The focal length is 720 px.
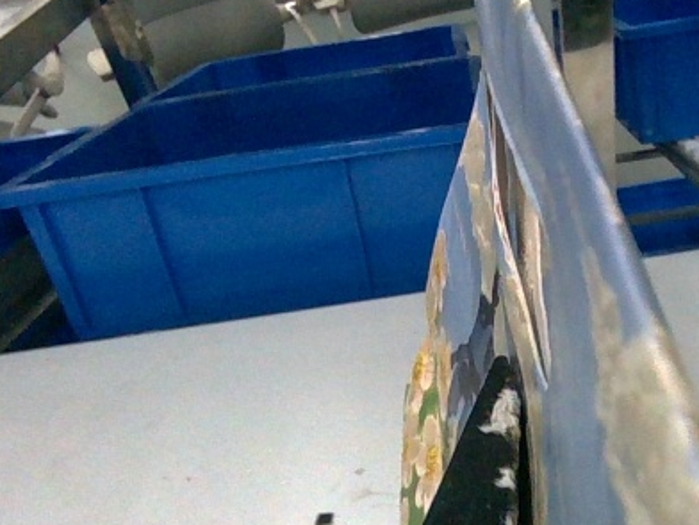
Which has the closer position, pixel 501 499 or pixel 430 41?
pixel 501 499

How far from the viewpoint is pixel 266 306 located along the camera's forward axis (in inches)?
28.72

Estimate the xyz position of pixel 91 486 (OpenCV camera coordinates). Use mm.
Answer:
(-183, 161, 557)

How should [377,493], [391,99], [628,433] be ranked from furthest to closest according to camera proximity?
[391,99] → [377,493] → [628,433]

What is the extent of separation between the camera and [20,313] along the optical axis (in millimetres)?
918

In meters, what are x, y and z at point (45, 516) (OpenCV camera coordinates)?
(-0.210, 0.178, 0.548)

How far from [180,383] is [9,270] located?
1.350 ft

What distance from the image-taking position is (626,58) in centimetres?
92.9

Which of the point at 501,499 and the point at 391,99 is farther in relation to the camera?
the point at 391,99

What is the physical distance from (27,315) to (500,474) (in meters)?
0.932

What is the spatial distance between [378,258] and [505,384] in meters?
0.604

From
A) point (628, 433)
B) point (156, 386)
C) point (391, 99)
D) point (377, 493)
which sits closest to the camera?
point (628, 433)

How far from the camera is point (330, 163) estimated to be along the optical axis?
647 millimetres

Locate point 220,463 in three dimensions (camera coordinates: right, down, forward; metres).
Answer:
(-0.090, 0.144, 0.542)

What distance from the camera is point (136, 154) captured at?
0.954 metres

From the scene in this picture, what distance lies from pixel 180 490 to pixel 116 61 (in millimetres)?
948

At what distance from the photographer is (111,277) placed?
73.4 centimetres

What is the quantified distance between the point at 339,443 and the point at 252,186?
0.840 ft

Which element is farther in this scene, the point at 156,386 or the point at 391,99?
the point at 391,99

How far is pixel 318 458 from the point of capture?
1.709 feet

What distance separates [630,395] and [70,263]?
0.731 m

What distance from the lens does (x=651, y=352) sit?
0.058 meters

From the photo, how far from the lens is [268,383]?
1.955 ft
